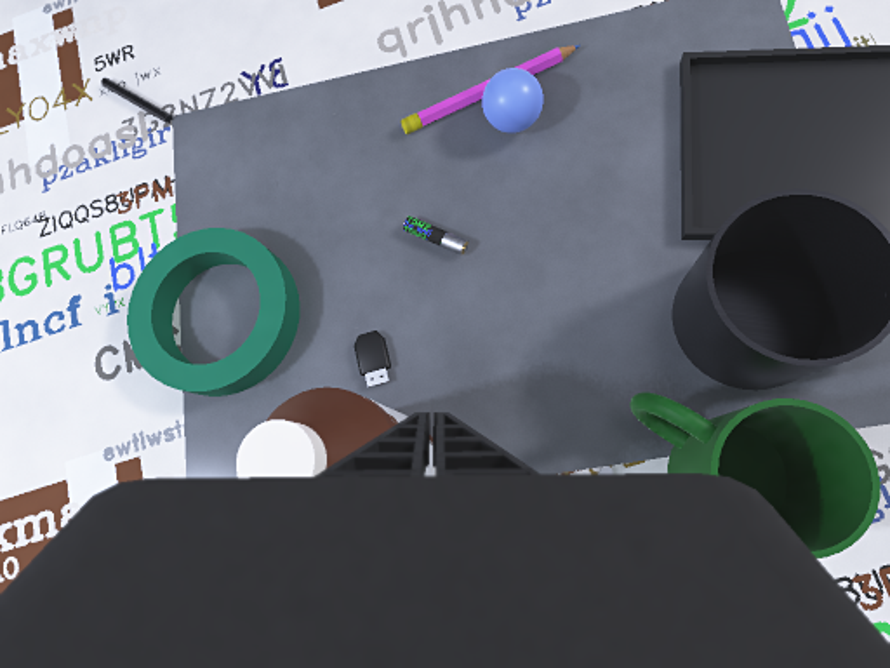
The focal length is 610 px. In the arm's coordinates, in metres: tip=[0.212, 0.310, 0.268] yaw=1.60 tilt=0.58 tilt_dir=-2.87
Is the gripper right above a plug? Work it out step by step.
Plug: at (372, 359)
Going straight down, the gripper lands at: (494, 451)
Error right in the picture ≈ -0.075 m
Error up in the picture ≈ 0.059 m
Picture right, in the arm's axes = (cos(yaw), sin(yaw)) = (cos(1.60), sin(1.60)) = (-0.029, 1.000)
Picture up, in the arm's axes = (-sin(yaw), cos(yaw)) = (-1.000, -0.029)
Move = error right × picture right + error up × picture up = -0.075 × (-0.029, 1.000) + 0.059 × (-1.000, -0.029) = (-0.057, -0.077) m
New position = tip + move = (0.212, 0.310) + (-0.057, -0.077) = (0.155, 0.233) m
Distance to move = √((-0.057)² + (-0.077)²) = 0.096 m
Lined up (within 0.02 m)? 0.096 ≥ 0.02, so no
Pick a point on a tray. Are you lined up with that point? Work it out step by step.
Tray: at (783, 129)
Going straight down, the gripper lands at: (494, 451)
Error right in the picture ≈ 0.188 m
Error up in the picture ≈ 0.198 m
Picture right, in the arm's axes = (cos(yaw), sin(yaw)) = (cos(1.60), sin(1.60)) = (-0.029, 1.000)
Picture up, in the arm's axes = (-sin(yaw), cos(yaw)) = (-1.000, -0.029)
Move = error right × picture right + error up × picture up = 0.188 × (-0.029, 1.000) + 0.198 × (-1.000, -0.029) = (-0.203, 0.182) m
New position = tip + move = (0.212, 0.310) + (-0.203, 0.182) = (0.009, 0.492) m
Distance to move = √((-0.203)² + 0.182²) = 0.273 m
Lined up (within 0.02 m)? 0.273 ≥ 0.02, so no
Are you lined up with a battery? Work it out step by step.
Battery: at (435, 235)
Going straight down, the gripper lands at: (494, 451)
Error right in the picture ≈ -0.034 m
Error up in the picture ≈ 0.139 m
Picture right, in the arm's axes = (cos(yaw), sin(yaw)) = (cos(1.60), sin(1.60)) = (-0.029, 1.000)
Picture up, in the arm's axes = (-sin(yaw), cos(yaw)) = (-1.000, -0.029)
Move = error right × picture right + error up × picture up = -0.034 × (-0.029, 1.000) + 0.139 × (-1.000, -0.029) = (-0.138, -0.038) m
New position = tip + move = (0.212, 0.310) + (-0.138, -0.038) = (0.074, 0.272) m
Distance to move = √((-0.138)² + (-0.038)²) = 0.143 m
Lined up (within 0.02 m)? 0.143 ≥ 0.02, so no
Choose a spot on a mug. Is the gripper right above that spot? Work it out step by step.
Mug: at (779, 461)
Going straight down, the gripper lands at: (494, 451)
Error right in the picture ≈ 0.160 m
Error up in the picture ≈ -0.008 m
Picture right, in the arm's axes = (cos(yaw), sin(yaw)) = (cos(1.60), sin(1.60)) = (-0.029, 1.000)
Picture up, in the arm's axes = (-sin(yaw), cos(yaw)) = (-1.000, -0.029)
Move = error right × picture right + error up × picture up = 0.160 × (-0.029, 1.000) + (-0.008) × (-1.000, -0.029) = (0.003, 0.160) m
New position = tip + move = (0.212, 0.310) + (0.003, 0.160) = (0.215, 0.470) m
Distance to move = √(0.003² + 0.160²) = 0.160 m
Lined up (within 0.02 m)? 0.160 ≥ 0.02, so no
